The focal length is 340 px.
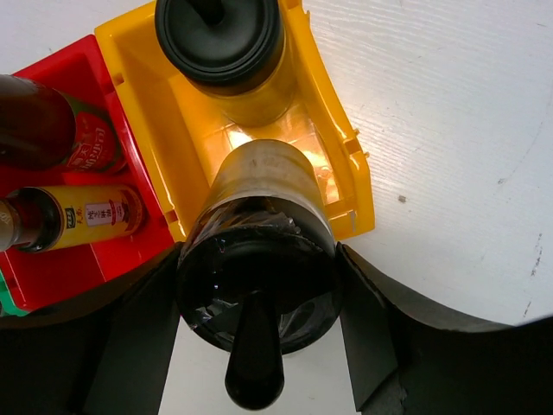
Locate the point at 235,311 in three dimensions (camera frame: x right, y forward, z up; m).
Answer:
(-0.014, 0.115, -0.033)

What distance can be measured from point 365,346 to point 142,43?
8.43 inches

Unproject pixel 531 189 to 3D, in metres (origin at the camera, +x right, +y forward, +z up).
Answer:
(0.192, 0.251, 0.017)

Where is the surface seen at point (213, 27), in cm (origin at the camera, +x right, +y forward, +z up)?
(-2.9, 15.5, 8.5)

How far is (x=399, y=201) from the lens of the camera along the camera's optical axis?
0.865 feet

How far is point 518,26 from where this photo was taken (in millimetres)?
244

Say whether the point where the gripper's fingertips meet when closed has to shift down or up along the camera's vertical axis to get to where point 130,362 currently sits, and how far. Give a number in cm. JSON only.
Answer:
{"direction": "down", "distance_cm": 2.1}

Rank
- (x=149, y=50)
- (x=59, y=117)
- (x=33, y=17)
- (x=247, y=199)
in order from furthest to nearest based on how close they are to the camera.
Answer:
1. (x=33, y=17)
2. (x=149, y=50)
3. (x=59, y=117)
4. (x=247, y=199)

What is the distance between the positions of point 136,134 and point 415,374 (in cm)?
19.1

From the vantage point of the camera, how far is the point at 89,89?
8.68 inches

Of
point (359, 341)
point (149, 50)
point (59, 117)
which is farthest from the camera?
point (149, 50)

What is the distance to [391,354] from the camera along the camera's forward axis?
0.08 m

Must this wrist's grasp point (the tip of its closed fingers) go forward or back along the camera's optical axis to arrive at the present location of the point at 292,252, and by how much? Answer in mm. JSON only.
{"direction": "back", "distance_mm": 40}

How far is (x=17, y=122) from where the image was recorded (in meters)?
0.16

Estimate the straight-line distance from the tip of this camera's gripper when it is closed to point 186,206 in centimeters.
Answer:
9.4

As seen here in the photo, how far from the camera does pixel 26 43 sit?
292 millimetres

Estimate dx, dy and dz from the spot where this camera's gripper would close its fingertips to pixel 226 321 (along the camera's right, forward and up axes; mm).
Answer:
(-11, -33, -21)

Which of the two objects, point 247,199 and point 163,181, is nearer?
point 247,199

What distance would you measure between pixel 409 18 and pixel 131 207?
0.840 feet

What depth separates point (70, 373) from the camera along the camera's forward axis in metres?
0.06

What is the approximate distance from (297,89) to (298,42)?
65 millimetres

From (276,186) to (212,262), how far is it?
45mm

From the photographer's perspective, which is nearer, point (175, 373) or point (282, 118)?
point (282, 118)

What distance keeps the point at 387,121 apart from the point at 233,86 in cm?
14.3

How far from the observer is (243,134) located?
270 millimetres

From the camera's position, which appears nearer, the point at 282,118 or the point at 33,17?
the point at 282,118

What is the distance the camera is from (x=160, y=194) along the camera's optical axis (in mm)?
203
